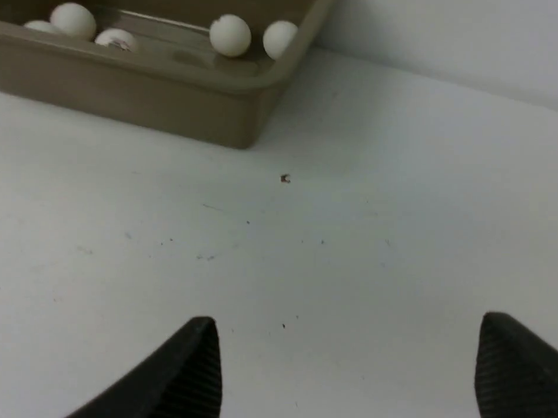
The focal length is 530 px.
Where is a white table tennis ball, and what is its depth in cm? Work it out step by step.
Location: (229, 29)
Opposite edges: (209, 35), (251, 35)
Apparent span = 251 - 209 = 42 px
Real span ≈ 4.0 cm
Depth = focal length * real span / apparent span = 530 * 4.0 / 42 = 50.5 cm
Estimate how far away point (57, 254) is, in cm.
39.2
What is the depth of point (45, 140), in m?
0.48
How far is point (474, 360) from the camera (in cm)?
36.0
